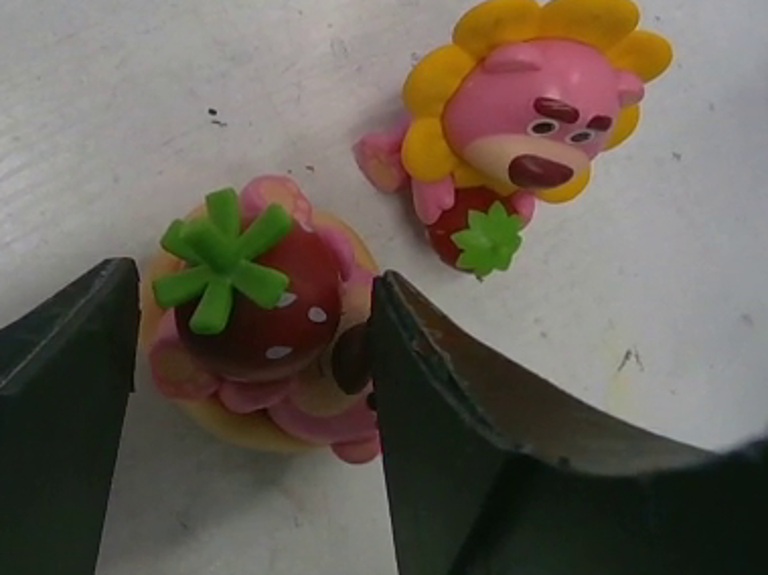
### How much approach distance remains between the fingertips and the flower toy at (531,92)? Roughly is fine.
About 3cm.

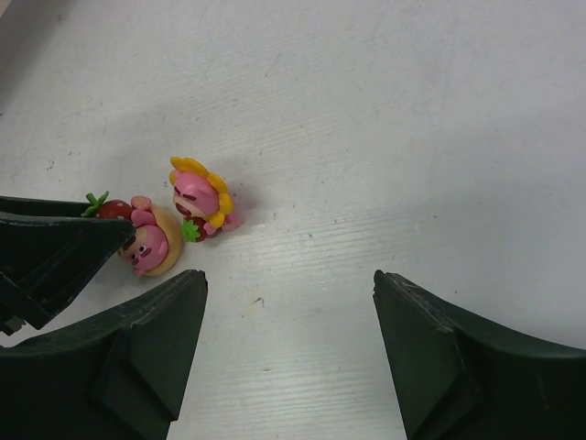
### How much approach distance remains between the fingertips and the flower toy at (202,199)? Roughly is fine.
About 8cm.

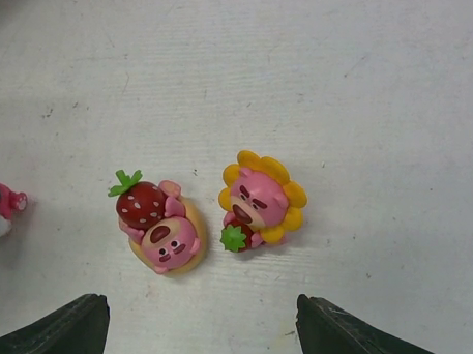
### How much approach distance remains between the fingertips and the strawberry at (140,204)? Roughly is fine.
About 9cm.

